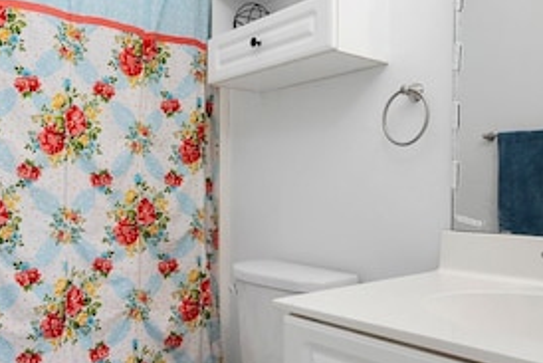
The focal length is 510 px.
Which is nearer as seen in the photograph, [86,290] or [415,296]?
[415,296]

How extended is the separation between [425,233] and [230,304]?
91 cm

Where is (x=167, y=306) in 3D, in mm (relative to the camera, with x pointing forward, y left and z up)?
(1794, 358, -440)

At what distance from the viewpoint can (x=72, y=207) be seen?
5.33ft

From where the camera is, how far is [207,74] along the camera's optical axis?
186 cm

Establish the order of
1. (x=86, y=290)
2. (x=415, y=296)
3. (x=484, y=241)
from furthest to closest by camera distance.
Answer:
(x=86, y=290) → (x=484, y=241) → (x=415, y=296)

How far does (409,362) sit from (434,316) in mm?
117

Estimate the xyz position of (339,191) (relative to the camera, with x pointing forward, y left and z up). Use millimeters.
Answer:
(1546, -212, -33)

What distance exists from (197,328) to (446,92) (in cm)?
119

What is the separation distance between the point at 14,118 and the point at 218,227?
79 centimetres

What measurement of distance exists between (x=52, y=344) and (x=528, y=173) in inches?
55.6

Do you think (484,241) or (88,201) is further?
(88,201)

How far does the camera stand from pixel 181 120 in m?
1.85

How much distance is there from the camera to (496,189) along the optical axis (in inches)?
45.9

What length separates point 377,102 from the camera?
56.8 inches

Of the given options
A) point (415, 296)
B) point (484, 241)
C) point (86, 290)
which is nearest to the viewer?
point (415, 296)

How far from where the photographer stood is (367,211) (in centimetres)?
146

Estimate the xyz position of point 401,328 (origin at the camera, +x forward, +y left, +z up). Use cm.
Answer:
(74, -19, -22)

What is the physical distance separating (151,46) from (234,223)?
71cm

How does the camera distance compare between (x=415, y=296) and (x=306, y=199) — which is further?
(x=306, y=199)

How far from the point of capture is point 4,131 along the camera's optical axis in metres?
1.52

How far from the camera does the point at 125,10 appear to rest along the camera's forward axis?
1.74 meters

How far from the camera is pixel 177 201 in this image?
1832mm
